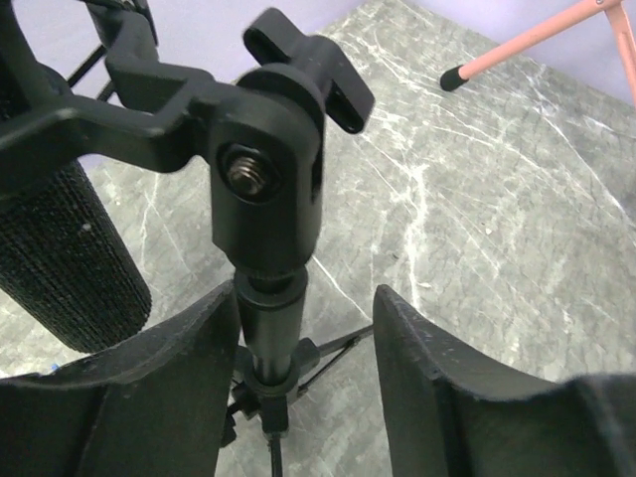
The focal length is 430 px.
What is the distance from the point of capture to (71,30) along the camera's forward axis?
0.28m

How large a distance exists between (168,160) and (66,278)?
0.267 ft

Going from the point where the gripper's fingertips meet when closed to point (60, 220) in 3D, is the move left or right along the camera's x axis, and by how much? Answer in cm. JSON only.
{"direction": "left", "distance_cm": 6.8}

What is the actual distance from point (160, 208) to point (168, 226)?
0.060 feet

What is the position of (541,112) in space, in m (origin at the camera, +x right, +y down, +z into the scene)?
(0.226, -0.127, 0.428)

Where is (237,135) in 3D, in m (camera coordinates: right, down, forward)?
(-0.012, -0.016, 0.065)

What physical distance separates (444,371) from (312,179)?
41mm

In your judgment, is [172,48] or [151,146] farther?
[172,48]

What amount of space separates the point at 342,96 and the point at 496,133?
369 millimetres

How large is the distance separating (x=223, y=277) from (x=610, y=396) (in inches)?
10.79

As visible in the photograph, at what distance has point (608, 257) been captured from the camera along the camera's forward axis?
0.33 metres

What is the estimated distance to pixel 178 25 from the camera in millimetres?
337

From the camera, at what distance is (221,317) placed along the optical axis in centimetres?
11.3

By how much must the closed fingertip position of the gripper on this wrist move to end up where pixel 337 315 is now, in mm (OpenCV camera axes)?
(17, 32, 134)

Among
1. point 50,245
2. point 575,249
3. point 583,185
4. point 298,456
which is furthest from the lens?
point 583,185

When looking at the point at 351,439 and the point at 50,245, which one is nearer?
the point at 50,245

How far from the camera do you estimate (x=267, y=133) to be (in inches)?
2.53

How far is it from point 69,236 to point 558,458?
129mm

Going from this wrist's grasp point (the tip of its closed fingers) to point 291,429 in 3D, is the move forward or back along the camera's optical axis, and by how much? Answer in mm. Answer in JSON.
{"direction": "forward", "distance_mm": 92}

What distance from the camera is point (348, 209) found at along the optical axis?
335mm

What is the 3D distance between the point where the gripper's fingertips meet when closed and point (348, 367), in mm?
132

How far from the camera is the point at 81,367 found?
7.6cm

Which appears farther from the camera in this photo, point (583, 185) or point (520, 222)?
point (583, 185)

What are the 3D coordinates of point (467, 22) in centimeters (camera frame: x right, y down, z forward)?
(18.8, -27.2, 53.4)

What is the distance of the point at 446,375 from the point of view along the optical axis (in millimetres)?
71

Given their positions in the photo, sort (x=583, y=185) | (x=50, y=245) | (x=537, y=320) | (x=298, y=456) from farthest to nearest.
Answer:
1. (x=583, y=185)
2. (x=537, y=320)
3. (x=298, y=456)
4. (x=50, y=245)

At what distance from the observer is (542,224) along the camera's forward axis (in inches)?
13.57
